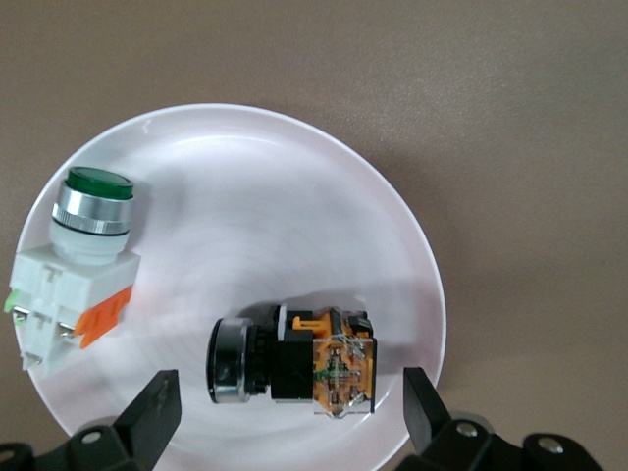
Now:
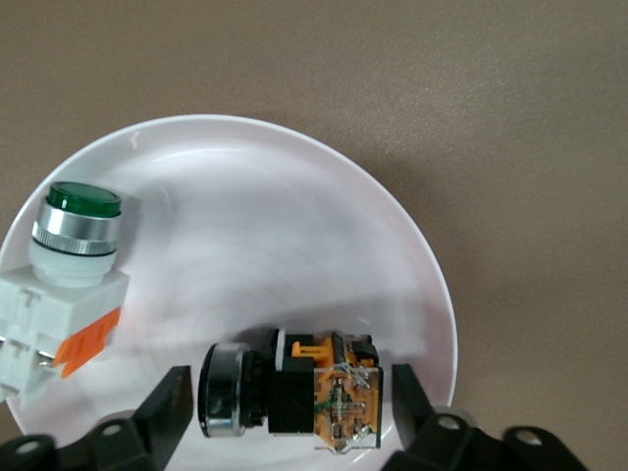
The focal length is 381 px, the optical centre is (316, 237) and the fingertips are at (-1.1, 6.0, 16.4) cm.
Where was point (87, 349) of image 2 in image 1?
[103, 323]
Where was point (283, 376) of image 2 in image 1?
[284, 347]
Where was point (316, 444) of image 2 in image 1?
[315, 409]
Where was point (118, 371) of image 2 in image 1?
[130, 346]
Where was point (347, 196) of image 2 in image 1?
[345, 181]
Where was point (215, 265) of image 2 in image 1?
[221, 246]
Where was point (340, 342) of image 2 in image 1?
[337, 318]
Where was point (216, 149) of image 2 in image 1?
[222, 137]
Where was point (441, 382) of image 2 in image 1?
[431, 355]
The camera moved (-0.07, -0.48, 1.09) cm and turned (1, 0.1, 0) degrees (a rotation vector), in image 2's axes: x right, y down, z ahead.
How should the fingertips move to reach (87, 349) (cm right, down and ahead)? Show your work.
In image 1: (103, 323)
Lens distortion: small
Without the rotation = (103, 323) rotated by (-1, -0.1, 0) degrees = (101, 330)
Disparity in y = 330 - 349 = -19 px
Pixels from centre = 330 - 237 = 93 px
Depth = (focal length · move down - pixels from centre · move ahead) / disparity = (381 · (-0.48) - 93 · 1.09) / (-19) = (-182.88 - 101.37) / (-19) = -284.25 / (-19) = 15.0 cm
Right of the camera = (x - centre x) · depth / focal length = (87 - 316) · 15.0 / 381 = -9.0 cm
Down from the camera = (y - centre y) · depth / focal length = (349 - 237) · 15.0 / 381 = 4.4 cm
From the fingertips = (right, down, depth) - fingertips = (-9.0, 4.4, 15.0) - (-1.1, 6.0, 16.4) = (-7.9, -1.6, -1.4) cm
Would the fingertips close on that exact spot? no
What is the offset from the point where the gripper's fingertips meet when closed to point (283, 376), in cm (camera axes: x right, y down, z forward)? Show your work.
In image 1: (284, 347)
Lens distortion: small
Without the rotation = (284, 347) rotated by (-1, -0.1, 0) degrees = (283, 354)
Disparity in y = 354 - 376 = -22 px
Pixels from centre = 354 - 237 = 117 px
Depth = (focal length · move down - pixels from centre · move ahead) / disparity = (381 · (-0.48) - 117 · 1.09) / (-22) = (-182.88 - 127.53) / (-22) = -310.41 / (-22) = 14.1 cm
Right of the camera = (x - centre x) · depth / focal length = (283 - 316) · 14.1 / 381 = -1.2 cm
Down from the camera = (y - centre y) · depth / focal length = (376 - 237) · 14.1 / 381 = 5.1 cm
From the fingertips = (right, down, depth) - fingertips = (-1.2, 5.1, 14.1) - (-1.1, 6.0, 16.4) = (-0.1, -0.9, -2.3) cm
Would the fingertips close on that exact spot? maybe
